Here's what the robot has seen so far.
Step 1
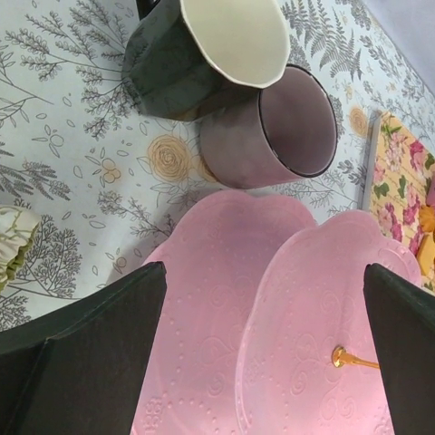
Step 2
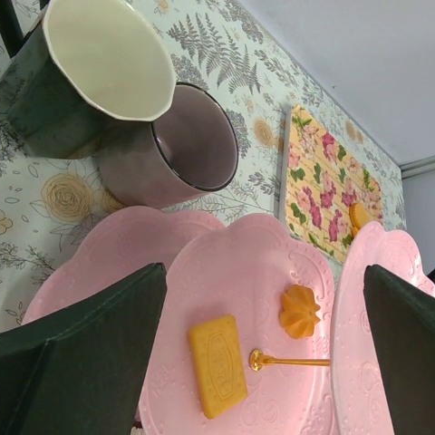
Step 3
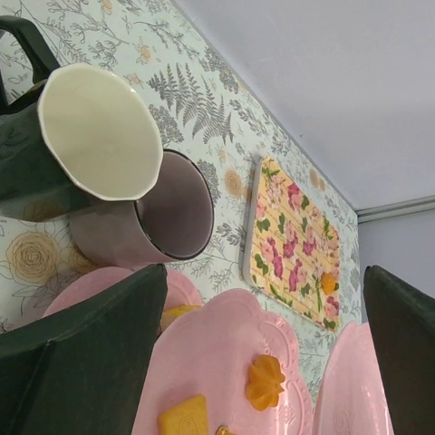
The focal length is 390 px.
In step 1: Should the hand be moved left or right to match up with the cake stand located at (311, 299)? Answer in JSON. {"value": "right"}
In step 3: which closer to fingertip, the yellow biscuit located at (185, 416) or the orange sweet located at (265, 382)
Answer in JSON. {"value": "yellow biscuit"}
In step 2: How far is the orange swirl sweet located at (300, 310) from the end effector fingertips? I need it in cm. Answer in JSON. {"value_cm": 16.4}
